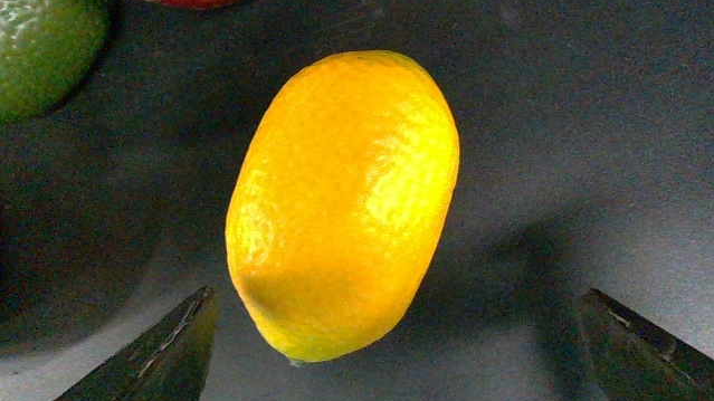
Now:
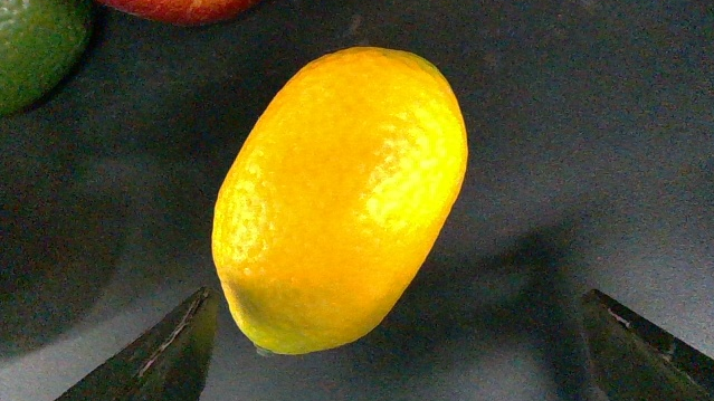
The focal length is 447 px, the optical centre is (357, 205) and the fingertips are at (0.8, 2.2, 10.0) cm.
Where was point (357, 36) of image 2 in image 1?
[369, 6]
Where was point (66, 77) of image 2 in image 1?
[88, 73]
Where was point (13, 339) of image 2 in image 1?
[58, 331]
